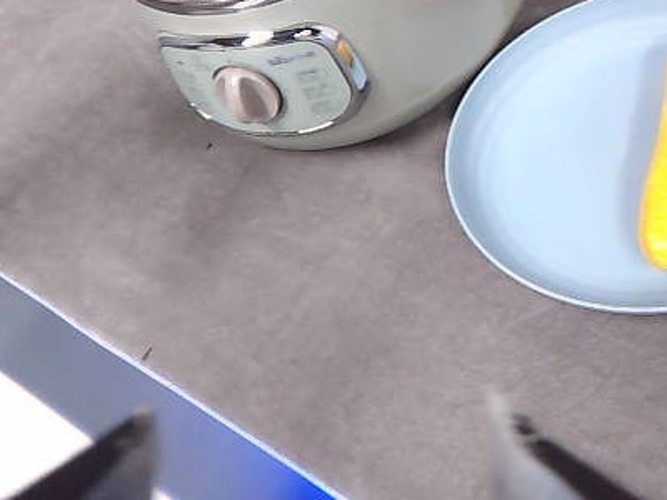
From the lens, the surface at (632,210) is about 38.8 cm away.
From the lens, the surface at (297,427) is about 39.8 cm away.
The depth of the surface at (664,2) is 42.6 cm.
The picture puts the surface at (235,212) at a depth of 48.8 cm.
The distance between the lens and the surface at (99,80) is 60.7 cm.
